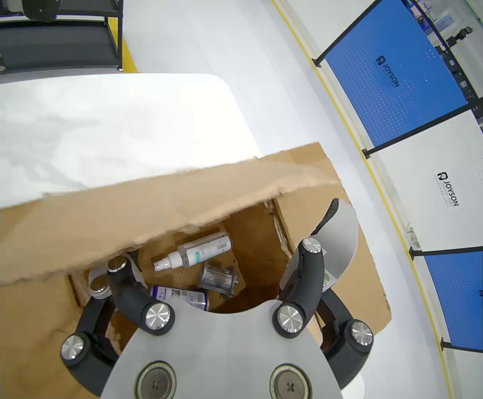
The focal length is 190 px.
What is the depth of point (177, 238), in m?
0.34
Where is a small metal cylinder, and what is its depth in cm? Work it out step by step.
Position in the image: (218, 279)
Edges: (201, 274), (236, 285)
Apparent size = √((236 - 201)² + (285 - 274)²) = 37 px
Real size ≈ 6.7 cm
Distance from the camera = focal length × real size / apparent size = 190 × 6.7 / 37 = 34.4 cm
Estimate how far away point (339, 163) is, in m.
1.97
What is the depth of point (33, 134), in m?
0.28
